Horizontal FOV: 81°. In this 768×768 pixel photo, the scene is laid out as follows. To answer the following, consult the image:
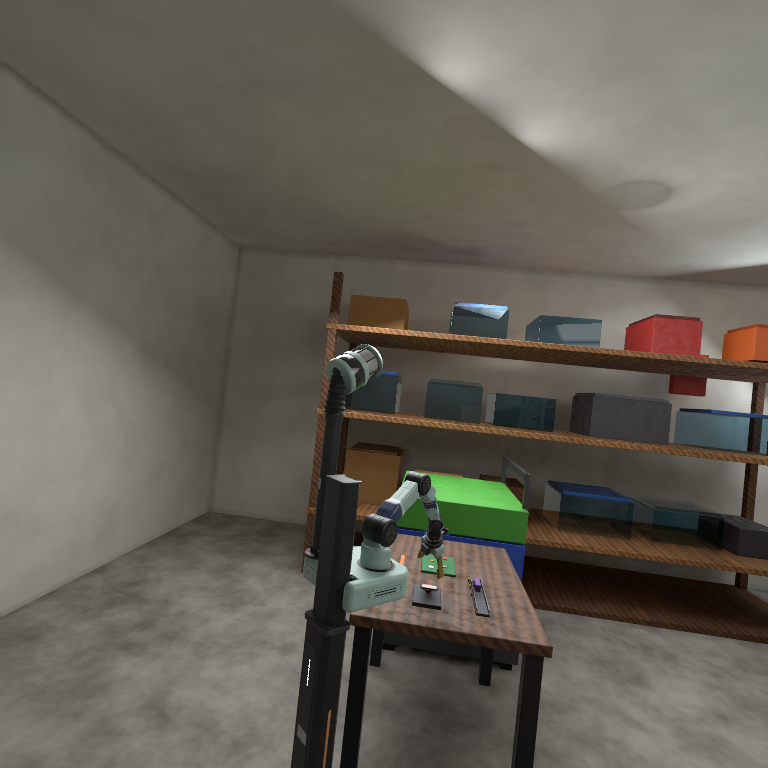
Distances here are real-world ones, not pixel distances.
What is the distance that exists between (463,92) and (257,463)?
13.171 feet

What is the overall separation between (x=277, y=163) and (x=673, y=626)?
4328 millimetres

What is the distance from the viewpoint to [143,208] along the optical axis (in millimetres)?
3416

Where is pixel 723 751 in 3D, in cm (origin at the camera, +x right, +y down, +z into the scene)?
(160.0, 173.2, 212.4)

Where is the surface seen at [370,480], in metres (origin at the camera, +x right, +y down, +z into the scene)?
(-0.118, 0.846, 3.951)

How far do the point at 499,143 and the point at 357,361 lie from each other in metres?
1.809

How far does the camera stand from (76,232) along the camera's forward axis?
2824 millimetres

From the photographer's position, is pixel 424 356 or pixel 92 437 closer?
pixel 92 437

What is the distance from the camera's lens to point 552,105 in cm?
213.8

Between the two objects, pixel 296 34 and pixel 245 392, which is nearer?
pixel 296 34

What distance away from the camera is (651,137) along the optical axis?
2.299 m

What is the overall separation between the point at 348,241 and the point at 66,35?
2643mm

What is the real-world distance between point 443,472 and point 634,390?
210.1 cm

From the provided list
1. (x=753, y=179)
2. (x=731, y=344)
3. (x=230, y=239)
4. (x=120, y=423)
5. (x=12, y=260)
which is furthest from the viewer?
(x=230, y=239)

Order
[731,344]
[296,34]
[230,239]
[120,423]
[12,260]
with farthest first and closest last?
[230,239], [731,344], [120,423], [12,260], [296,34]

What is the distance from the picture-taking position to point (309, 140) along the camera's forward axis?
8.768ft

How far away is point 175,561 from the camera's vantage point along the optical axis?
3584 millimetres

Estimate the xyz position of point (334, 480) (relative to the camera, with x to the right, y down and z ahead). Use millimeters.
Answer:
(-139, 271, 1264)

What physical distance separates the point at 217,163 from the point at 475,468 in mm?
3562

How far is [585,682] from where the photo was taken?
8.378 ft

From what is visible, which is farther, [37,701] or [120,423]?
[120,423]

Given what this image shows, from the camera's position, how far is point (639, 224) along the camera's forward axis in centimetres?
333.8

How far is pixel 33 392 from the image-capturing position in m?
2.639
